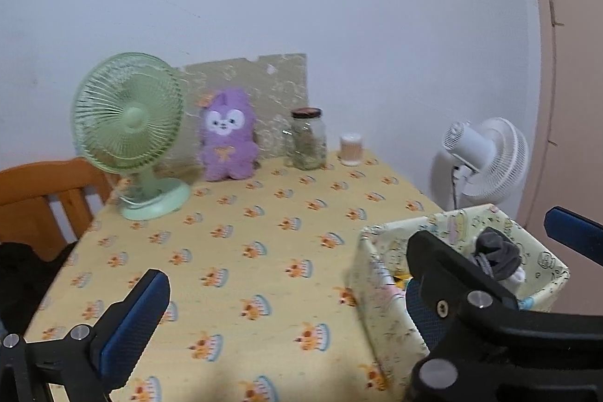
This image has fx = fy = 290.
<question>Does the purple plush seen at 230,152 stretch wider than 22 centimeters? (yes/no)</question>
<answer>No</answer>
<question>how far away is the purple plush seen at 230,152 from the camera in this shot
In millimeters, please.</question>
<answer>642</answer>
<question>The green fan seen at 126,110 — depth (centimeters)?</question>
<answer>41</answer>
